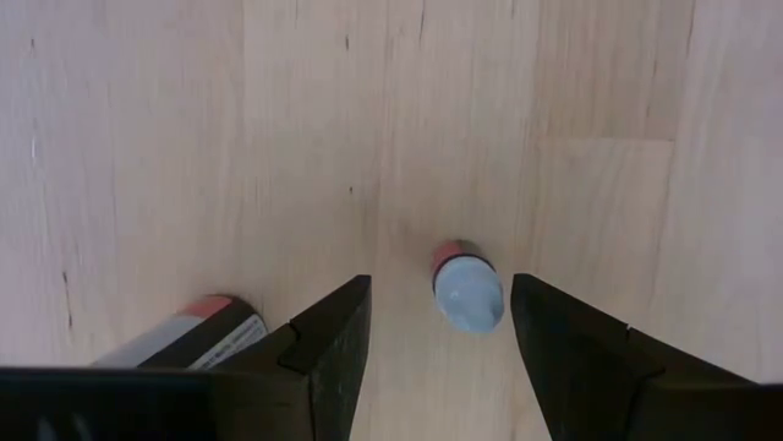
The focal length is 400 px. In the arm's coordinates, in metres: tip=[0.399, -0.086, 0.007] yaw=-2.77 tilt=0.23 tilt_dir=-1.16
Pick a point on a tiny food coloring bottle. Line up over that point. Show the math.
Tiny food coloring bottle: at (466, 288)
Where the gripper would land: (427, 280)
Offset right in the image ~ 0.006 m
Offset up in the image ~ 0.006 m, ignoring height (the point only appears below the landing spot because of the viewpoint)
Image right, in the arm's axes = (cos(yaw), sin(yaw)) = (cos(-2.77), sin(-2.77)) = (-0.932, -0.363)
Image up, in the arm's axes = (-sin(yaw), cos(yaw)) = (0.363, -0.932)
Move = offset right * image right + offset up * image up = 0.006 * (-0.932, -0.363) + 0.006 * (0.363, -0.932) = (-0.003, -0.008) m
New position = tip + move = (0.399, -0.086) + (-0.003, -0.008) = (0.396, -0.094) m
Distance to move = sqrt((-0.003)**2 + (-0.008)**2) = 0.009 m
Lined up to begin with (within 0.02 m)? 0.009 < 0.02, so yes
